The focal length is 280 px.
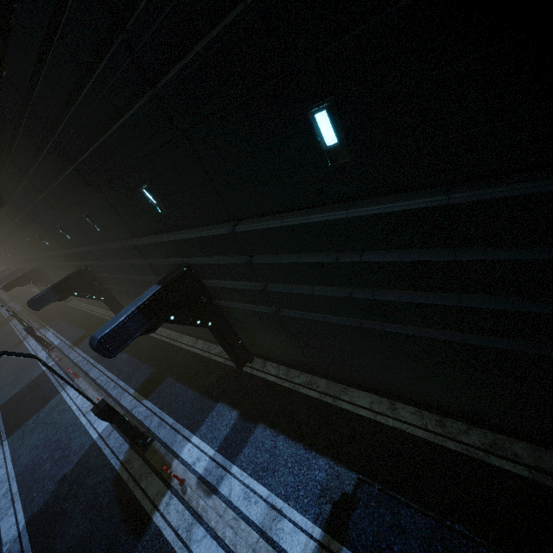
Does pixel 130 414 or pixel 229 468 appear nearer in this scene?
pixel 229 468

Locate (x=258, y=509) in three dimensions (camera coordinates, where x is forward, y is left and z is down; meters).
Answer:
(7.03, 0.45, 5.92)

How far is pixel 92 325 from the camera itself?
22.5m

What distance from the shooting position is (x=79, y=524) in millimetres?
8711

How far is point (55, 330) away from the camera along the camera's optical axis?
25.4m

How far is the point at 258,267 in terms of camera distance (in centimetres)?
723

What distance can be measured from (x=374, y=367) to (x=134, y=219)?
9.38 meters

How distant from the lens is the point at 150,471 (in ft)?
30.4

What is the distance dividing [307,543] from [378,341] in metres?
4.70

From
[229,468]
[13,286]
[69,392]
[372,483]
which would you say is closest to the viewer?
[372,483]

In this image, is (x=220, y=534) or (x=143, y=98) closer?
(x=143, y=98)

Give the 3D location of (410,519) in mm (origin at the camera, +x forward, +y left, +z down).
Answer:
(5742, -2790, 5051)

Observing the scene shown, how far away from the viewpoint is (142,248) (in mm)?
10758

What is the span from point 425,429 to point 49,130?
14187mm

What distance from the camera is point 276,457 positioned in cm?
791

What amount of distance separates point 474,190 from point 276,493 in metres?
8.04

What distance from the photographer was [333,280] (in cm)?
600

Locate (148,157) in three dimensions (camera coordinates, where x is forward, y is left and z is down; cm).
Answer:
(723, 335, -311)

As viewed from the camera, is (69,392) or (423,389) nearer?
(423,389)

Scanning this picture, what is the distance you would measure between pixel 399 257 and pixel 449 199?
126 cm

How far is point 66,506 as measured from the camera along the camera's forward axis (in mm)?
9453

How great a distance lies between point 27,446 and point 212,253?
14146mm

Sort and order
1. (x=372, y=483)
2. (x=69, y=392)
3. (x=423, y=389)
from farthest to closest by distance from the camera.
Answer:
(x=69, y=392), (x=423, y=389), (x=372, y=483)
